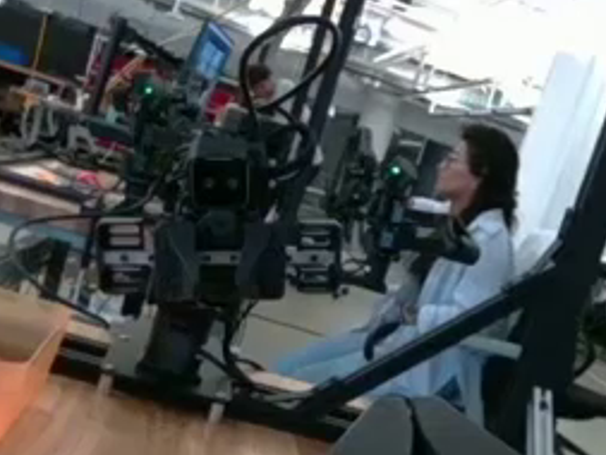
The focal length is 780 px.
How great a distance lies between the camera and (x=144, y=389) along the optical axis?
0.742 metres

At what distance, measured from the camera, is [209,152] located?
650 mm

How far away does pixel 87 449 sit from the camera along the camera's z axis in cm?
60.3

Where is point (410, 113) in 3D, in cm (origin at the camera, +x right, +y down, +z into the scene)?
(69.8, -72.1, 502.8)

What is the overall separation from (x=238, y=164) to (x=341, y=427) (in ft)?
0.972

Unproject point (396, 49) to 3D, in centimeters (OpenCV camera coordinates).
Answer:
(59.5, -111.1, 496.8)

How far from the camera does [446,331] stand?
30.04 inches

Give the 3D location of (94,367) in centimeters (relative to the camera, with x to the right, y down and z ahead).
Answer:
(-20.0, 13.6, 75.3)

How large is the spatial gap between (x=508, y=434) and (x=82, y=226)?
124.0 centimetres

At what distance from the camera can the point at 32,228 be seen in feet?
5.869

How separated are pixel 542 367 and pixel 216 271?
372 mm

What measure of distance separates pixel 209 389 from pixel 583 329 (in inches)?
16.43

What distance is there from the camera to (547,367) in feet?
2.560

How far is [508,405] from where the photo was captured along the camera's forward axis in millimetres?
790

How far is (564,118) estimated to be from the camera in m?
4.104

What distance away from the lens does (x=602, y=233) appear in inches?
29.51

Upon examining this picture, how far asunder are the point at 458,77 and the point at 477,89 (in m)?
0.144

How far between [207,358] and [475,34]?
443.3cm
